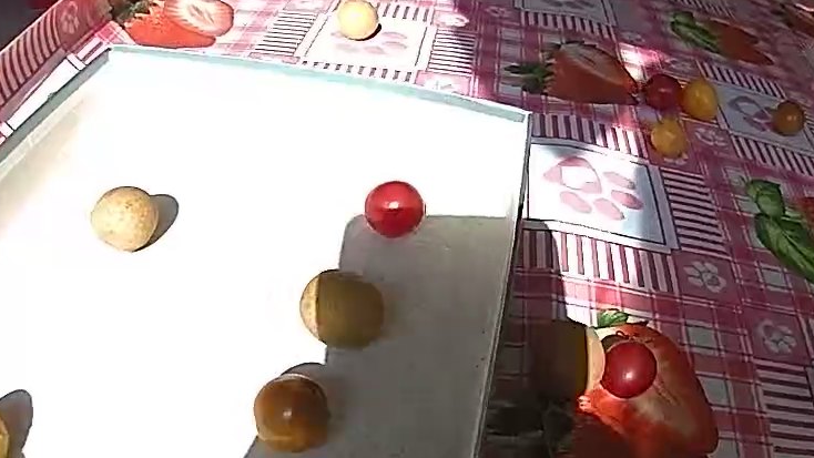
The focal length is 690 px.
**Question:** the spot where the red cherry tomato at x=395, y=206 is: what camera-relative move (left/right, up/down, forward/back) gets the white tray at x=142, y=360 there?
**Answer:** right by 8.3 cm, up by 5.6 cm and forward by 3.8 cm

**Question:** If you use the dull yellow fruit at x=339, y=306 as a reference, is the white tray at x=142, y=360 on the left or the right in the photo?
**Answer:** left

**Question:** is the dull yellow fruit at x=339, y=306 more than 5 cm across
Reply YES or NO.
**Answer:** NO

**Question:** With the dull yellow fruit at x=339, y=306 as the reference, is the red cherry tomato at x=395, y=206 down or up on screen?
**Answer:** up

